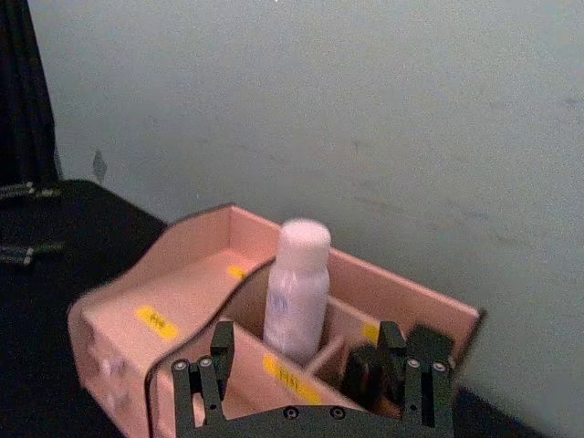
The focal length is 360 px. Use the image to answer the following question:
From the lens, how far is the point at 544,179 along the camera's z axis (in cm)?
29.1

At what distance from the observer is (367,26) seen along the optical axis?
0.34 m

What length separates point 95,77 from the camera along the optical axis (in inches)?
27.37

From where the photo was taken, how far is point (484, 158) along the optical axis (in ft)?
1.03

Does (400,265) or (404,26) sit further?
(400,265)

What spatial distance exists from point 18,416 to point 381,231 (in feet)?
1.24

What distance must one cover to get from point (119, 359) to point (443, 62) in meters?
0.37

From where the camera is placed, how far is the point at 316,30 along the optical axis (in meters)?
0.38

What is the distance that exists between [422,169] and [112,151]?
0.63 metres

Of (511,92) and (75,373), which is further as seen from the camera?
(75,373)

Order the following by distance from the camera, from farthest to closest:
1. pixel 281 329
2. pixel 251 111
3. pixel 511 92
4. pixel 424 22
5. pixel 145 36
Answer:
pixel 145 36 > pixel 251 111 > pixel 424 22 > pixel 511 92 > pixel 281 329

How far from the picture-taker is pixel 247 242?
40.8 centimetres

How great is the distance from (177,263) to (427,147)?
276 millimetres

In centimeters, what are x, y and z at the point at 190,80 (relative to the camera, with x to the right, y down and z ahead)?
(-14.7, -20.4, 52.7)

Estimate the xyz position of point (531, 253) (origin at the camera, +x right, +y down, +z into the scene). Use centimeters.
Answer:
(21.2, 3.0, 31.2)

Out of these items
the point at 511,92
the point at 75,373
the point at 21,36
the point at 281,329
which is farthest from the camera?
the point at 21,36

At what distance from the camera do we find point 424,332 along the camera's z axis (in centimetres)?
22.7

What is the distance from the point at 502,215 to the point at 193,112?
17.01 inches

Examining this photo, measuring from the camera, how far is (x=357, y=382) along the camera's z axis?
0.24 meters

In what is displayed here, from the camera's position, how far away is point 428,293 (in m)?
0.29

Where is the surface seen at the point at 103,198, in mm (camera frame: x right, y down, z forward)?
(-385, -43, 740)

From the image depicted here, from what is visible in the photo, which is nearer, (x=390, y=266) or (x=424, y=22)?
(x=424, y=22)

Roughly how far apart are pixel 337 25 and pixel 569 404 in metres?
0.42
